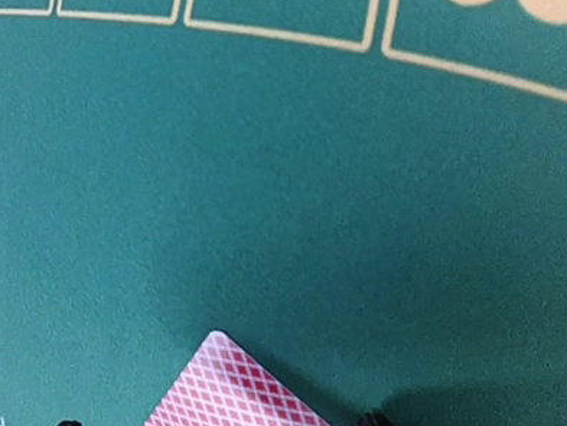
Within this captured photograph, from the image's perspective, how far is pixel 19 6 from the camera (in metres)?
0.127

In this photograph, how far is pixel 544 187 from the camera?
0.262 ft

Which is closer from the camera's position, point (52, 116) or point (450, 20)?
point (450, 20)

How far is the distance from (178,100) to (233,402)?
7.2 centimetres

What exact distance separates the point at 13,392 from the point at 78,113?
0.350 ft

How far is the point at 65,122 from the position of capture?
123 mm

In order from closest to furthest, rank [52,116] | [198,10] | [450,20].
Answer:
[450,20], [198,10], [52,116]

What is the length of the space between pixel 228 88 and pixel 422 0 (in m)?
0.044

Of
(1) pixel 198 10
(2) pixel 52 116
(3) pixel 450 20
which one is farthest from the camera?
(2) pixel 52 116

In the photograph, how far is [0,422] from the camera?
0.162 meters

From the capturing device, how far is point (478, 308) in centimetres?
8.7

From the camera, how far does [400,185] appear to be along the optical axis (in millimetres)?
91

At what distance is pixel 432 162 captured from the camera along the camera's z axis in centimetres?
8.8

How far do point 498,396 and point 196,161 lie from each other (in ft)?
0.263

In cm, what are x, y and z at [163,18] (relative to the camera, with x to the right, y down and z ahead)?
(-2.7, -4.5, 10.6)

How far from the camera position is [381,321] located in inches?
3.76

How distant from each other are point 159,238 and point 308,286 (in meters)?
0.038

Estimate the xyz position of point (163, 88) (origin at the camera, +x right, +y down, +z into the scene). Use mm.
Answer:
(-27, -28, 109)

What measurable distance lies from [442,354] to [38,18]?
135 mm

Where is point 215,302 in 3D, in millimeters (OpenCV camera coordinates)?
(-15, 20, 111)

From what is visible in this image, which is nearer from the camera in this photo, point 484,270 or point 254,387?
point 484,270

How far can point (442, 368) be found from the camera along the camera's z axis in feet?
0.300
